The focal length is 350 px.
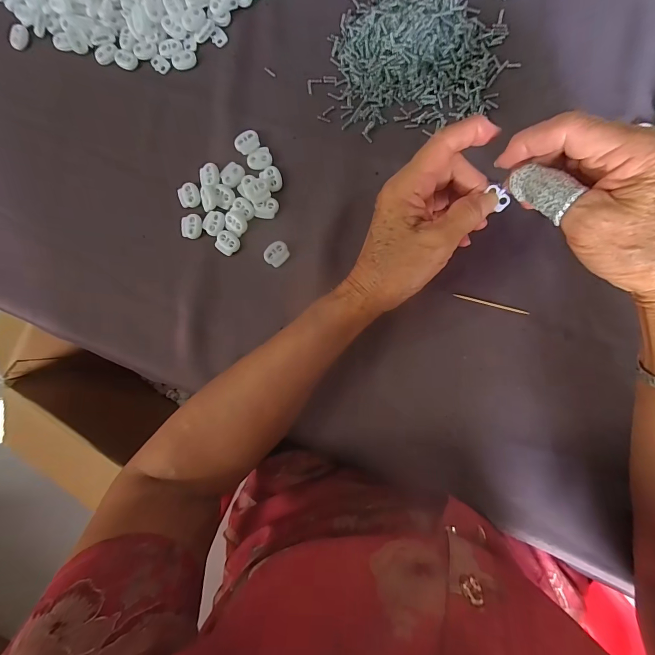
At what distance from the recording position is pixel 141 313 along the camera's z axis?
33.1cm

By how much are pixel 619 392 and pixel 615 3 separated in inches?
12.29

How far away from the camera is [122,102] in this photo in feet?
1.108

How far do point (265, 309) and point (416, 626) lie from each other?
23.9cm

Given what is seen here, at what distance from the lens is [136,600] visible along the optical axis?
0.598ft

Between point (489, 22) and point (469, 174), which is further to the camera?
point (489, 22)

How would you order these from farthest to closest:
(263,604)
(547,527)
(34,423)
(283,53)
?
(34,423) > (283,53) > (547,527) > (263,604)

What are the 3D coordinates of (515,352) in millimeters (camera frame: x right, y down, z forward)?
(155, 20, 288)

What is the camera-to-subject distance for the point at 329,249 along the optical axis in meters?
0.301

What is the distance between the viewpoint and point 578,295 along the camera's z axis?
10.84 inches

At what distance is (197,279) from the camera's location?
0.322 meters

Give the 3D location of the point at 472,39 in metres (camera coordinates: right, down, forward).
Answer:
(0.120, -0.238, 0.288)

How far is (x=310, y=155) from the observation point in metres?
0.309

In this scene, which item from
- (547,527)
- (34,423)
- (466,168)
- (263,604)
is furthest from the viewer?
(34,423)

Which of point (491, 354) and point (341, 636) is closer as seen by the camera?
point (341, 636)

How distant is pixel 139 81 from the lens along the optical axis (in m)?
0.334

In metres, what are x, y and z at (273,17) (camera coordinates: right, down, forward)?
(-0.049, -0.282, 0.317)

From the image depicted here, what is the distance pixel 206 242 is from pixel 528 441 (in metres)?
0.327

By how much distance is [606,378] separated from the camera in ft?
0.889

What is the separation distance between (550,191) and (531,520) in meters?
0.255

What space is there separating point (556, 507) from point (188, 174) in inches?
16.85

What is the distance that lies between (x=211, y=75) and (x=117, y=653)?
16.38 inches

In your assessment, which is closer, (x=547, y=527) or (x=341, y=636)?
(x=341, y=636)
